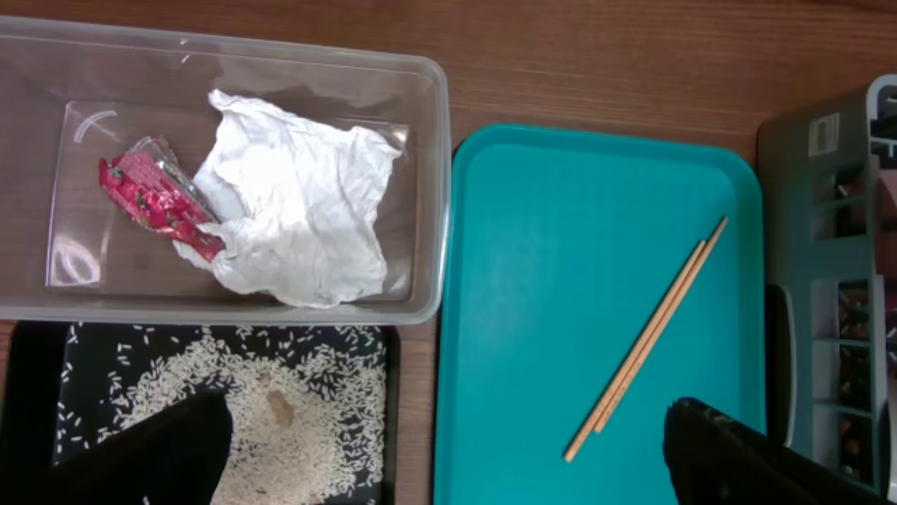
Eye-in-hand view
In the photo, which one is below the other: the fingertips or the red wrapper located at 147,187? The fingertips.
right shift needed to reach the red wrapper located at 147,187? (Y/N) N.
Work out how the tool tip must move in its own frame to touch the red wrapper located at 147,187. Left by 23.0 centimetres / down by 3.3 centimetres / forward by 25.9 centimetres.
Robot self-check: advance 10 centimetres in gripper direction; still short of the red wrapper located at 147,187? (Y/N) Y.
